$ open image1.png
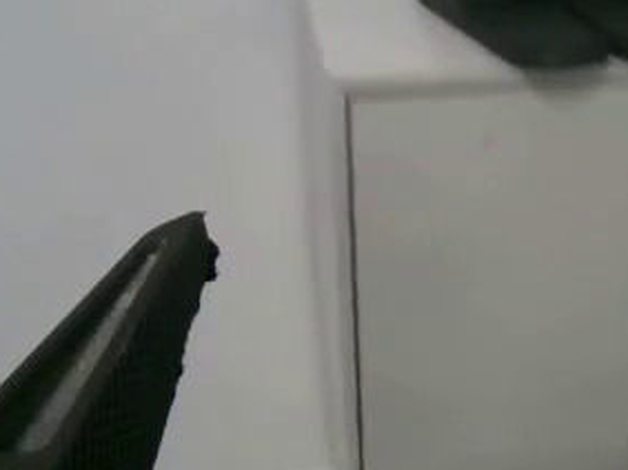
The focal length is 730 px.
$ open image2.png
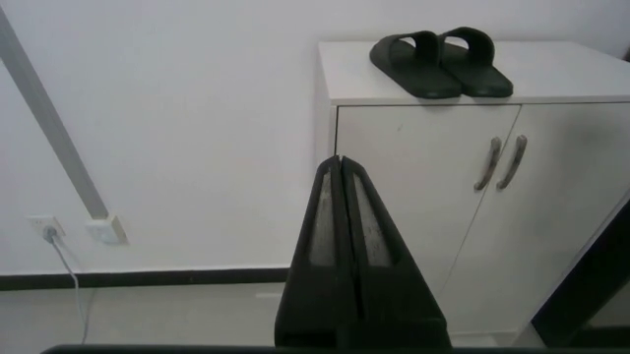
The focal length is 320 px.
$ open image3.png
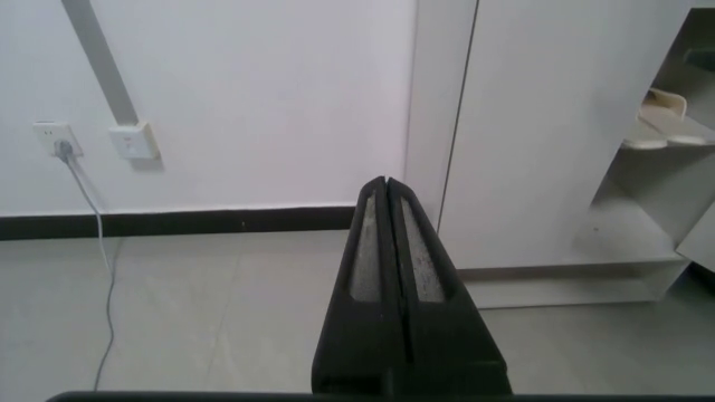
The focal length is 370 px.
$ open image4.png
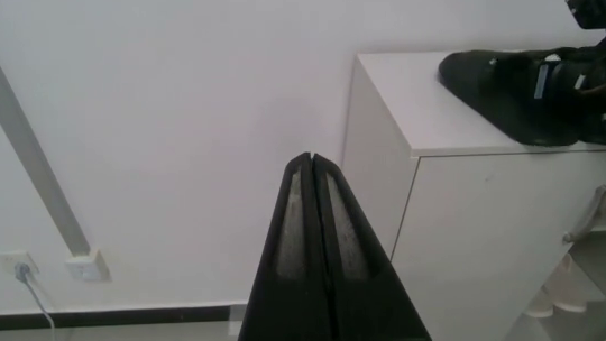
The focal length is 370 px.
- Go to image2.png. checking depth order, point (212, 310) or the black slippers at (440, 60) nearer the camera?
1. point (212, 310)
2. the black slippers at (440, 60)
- 2.
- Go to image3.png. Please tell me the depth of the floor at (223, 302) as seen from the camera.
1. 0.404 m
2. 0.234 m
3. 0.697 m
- 3.
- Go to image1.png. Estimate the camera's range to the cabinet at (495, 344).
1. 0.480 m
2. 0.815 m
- 1.
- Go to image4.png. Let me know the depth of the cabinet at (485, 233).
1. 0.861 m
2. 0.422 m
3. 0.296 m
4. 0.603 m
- 2.
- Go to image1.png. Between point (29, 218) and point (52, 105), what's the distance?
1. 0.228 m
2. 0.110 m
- 2.
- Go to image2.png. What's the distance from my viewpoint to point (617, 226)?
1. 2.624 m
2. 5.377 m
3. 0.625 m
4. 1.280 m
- 3.
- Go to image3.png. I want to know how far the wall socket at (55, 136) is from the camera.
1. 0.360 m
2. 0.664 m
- 2.
